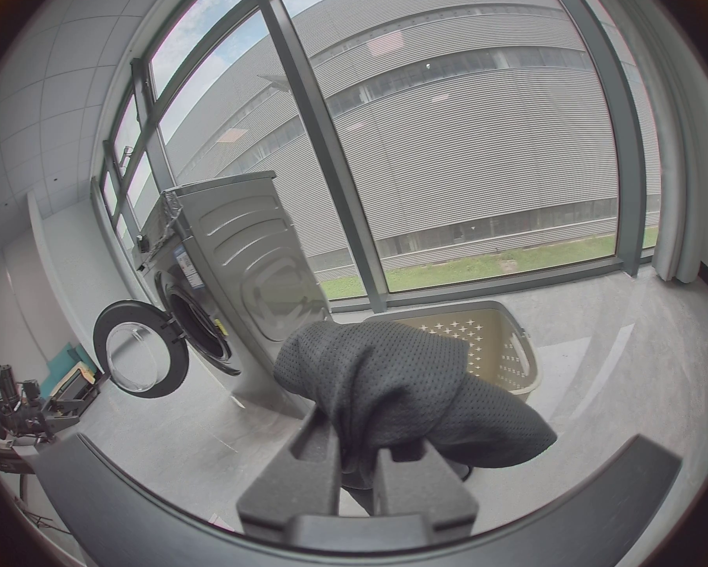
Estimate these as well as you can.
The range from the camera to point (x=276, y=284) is 60.2 centimeters.
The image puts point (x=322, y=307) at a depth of 80.3 centimeters.
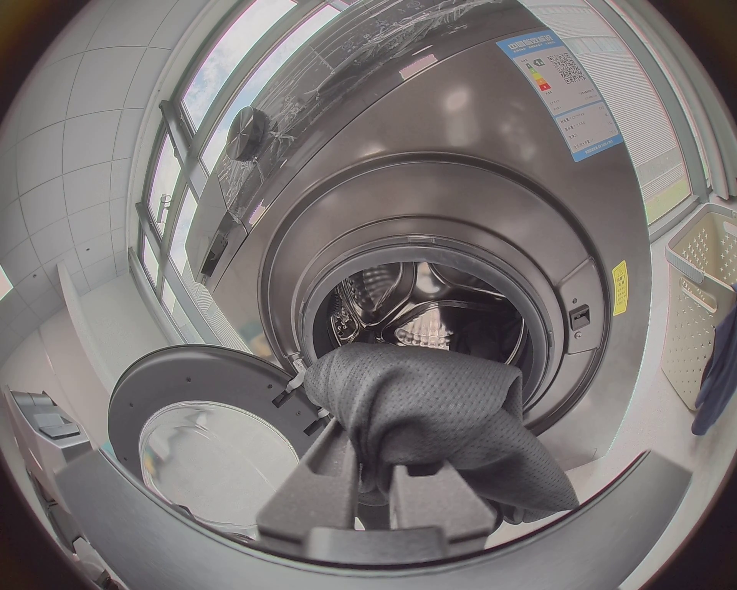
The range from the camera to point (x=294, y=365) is 32.5 centimeters.
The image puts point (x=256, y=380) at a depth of 26.8 centimeters.
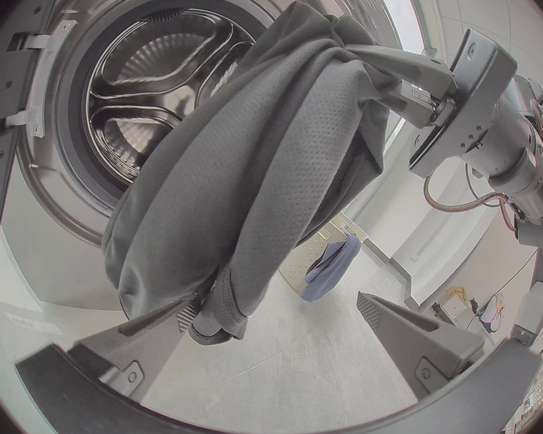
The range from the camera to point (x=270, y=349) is 43.0 centimeters.
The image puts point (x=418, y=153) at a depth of 9.2 centimeters.
